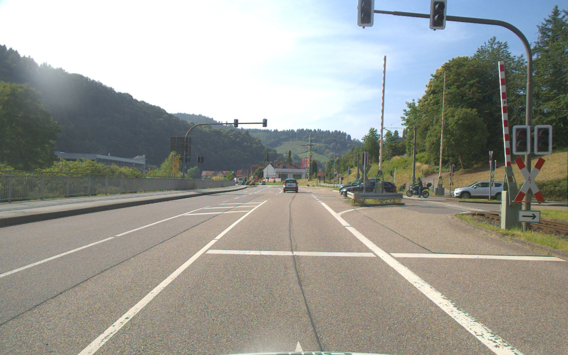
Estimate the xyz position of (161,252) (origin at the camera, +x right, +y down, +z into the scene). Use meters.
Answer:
(-2.54, 1.47, 9.49)

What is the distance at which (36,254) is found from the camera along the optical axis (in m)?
9.03

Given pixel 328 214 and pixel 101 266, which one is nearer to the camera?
pixel 101 266

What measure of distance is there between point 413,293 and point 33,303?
4.73 meters

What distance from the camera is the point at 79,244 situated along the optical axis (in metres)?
10.2

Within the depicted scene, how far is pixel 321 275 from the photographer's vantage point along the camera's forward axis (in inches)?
295

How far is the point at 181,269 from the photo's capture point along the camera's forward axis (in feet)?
25.3

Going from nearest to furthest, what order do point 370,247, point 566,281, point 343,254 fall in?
point 566,281 → point 343,254 → point 370,247

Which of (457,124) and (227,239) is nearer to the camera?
(227,239)

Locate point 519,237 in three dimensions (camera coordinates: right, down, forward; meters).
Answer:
(5.87, 1.53, 12.14)

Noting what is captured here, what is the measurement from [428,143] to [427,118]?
938 cm

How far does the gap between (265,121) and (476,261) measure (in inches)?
1613

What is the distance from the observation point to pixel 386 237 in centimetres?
1254

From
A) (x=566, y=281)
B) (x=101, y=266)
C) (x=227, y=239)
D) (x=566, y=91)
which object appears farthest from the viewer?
(x=566, y=91)

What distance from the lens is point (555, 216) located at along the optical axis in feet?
73.2

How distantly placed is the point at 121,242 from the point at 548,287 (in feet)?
27.7

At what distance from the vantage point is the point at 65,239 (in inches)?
437

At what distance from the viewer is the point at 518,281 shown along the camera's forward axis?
284 inches

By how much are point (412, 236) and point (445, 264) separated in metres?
4.22

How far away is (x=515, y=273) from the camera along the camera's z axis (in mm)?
7827

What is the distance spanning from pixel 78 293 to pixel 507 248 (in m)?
8.97

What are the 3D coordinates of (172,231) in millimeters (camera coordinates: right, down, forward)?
(-3154, 1480, 12967)

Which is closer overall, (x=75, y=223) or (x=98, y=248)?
(x=98, y=248)
